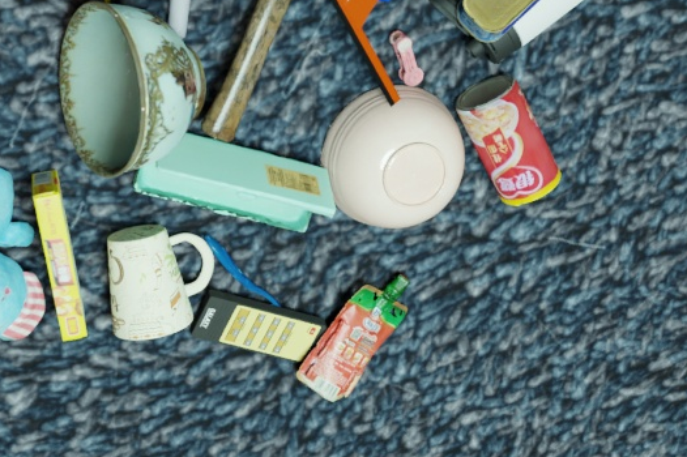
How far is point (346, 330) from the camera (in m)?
1.253
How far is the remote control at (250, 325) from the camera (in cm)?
125.5
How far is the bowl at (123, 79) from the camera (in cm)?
109.8
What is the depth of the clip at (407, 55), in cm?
119.3
